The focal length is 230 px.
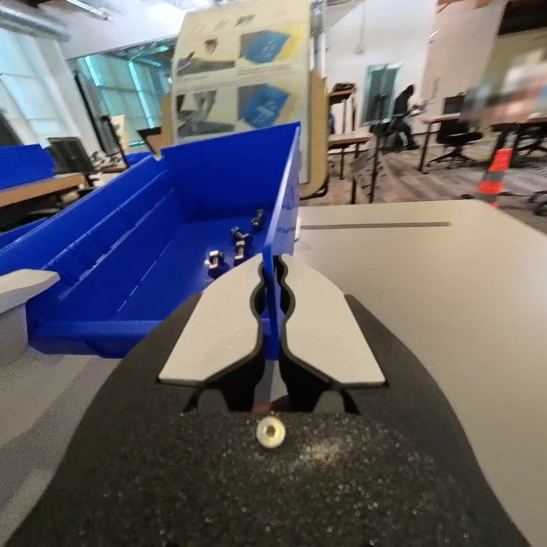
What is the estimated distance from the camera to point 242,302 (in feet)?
0.295

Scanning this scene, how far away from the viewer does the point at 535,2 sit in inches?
187.58

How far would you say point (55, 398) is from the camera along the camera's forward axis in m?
0.259

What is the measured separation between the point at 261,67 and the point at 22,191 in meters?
0.737

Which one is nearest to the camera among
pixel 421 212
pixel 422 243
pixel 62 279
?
pixel 62 279

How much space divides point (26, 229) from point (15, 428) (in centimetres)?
45.4

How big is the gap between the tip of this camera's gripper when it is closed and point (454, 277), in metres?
0.366

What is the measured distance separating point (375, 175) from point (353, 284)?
5.305 feet

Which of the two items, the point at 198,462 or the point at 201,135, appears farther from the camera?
the point at 201,135

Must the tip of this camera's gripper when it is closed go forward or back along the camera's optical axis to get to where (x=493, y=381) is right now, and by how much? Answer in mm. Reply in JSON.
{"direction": "forward", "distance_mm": 83}

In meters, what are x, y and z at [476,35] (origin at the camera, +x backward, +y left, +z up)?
(-4.945, -4.374, 5.122)

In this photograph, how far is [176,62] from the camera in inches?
18.89

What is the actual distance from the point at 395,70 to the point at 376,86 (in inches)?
5.53

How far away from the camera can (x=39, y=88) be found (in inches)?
175.81

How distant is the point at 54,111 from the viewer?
469.1 centimetres

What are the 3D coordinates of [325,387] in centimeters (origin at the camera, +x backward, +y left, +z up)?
(-6.4, -1.5, -3.2)

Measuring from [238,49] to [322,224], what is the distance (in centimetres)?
39.9

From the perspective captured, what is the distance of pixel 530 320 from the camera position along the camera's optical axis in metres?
0.283

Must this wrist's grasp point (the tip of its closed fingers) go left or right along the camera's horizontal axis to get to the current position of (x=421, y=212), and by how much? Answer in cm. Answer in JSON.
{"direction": "right", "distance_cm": 38.4}

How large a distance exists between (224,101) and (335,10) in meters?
6.912

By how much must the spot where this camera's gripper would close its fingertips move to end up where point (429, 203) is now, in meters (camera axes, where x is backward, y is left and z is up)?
(-0.498, -0.437, 0.187)

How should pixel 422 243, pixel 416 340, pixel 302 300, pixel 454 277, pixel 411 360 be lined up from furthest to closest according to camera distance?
pixel 422 243
pixel 454 277
pixel 416 340
pixel 302 300
pixel 411 360

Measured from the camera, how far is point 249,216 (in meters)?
0.344

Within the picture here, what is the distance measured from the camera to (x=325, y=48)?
4995mm

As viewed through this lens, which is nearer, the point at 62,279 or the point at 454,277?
the point at 62,279

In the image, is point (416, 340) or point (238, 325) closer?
point (238, 325)

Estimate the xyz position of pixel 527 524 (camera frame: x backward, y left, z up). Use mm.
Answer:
(-150, -166, -164)
